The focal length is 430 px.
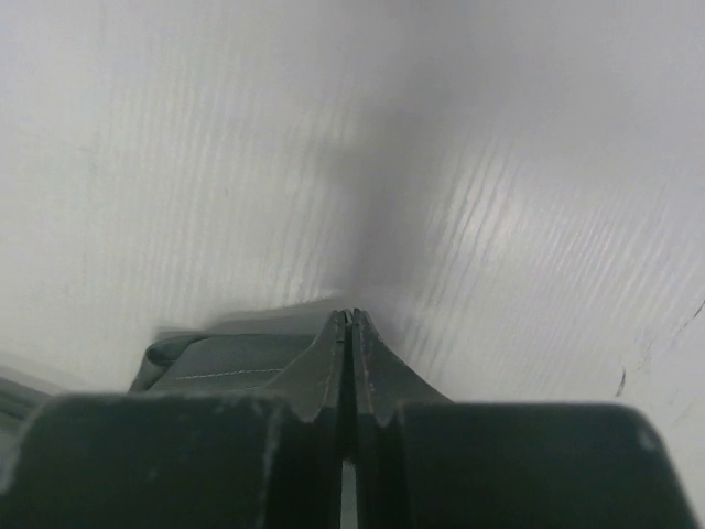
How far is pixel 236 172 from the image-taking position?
15.7 centimetres

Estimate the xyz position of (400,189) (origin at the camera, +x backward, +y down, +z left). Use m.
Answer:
(-0.154, -0.029, -0.017)

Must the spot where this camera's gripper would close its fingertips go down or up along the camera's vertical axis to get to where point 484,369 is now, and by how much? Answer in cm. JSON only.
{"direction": "down", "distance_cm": 2.4}

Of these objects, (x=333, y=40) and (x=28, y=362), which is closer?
(x=333, y=40)

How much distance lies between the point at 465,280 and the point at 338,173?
6.3 centimetres

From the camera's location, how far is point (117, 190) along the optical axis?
16.3 centimetres

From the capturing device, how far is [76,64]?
14.8 centimetres

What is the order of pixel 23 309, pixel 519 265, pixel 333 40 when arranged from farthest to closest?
pixel 23 309, pixel 519 265, pixel 333 40

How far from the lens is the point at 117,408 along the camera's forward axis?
3.3 centimetres

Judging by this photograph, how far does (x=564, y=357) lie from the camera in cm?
17.3

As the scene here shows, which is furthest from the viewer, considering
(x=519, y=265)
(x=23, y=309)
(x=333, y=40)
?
(x=23, y=309)

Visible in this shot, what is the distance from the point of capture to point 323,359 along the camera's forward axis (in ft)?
0.322

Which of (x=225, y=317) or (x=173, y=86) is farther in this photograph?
(x=225, y=317)

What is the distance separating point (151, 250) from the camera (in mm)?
171

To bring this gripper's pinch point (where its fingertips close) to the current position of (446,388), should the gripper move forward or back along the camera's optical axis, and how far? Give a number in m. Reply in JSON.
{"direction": "forward", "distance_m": 0.033}

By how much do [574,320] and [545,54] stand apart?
9.7 cm

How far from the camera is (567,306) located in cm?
16.6

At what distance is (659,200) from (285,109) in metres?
0.133

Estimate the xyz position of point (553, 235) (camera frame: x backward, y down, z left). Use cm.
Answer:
(-15.6, -1.3, -7.3)

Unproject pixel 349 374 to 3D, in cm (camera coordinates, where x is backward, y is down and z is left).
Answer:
(-9.3, 2.2, 0.1)

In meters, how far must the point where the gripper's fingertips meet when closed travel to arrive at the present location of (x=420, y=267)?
0.036

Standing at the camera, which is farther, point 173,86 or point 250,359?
point 250,359

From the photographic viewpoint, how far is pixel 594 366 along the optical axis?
0.569 feet

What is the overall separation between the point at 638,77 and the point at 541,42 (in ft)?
0.109

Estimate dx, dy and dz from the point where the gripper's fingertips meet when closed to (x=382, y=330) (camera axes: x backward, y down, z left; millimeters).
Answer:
(-25, 7, -13)

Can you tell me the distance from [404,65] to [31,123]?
13.7 centimetres

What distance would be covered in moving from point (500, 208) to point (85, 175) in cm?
15.6
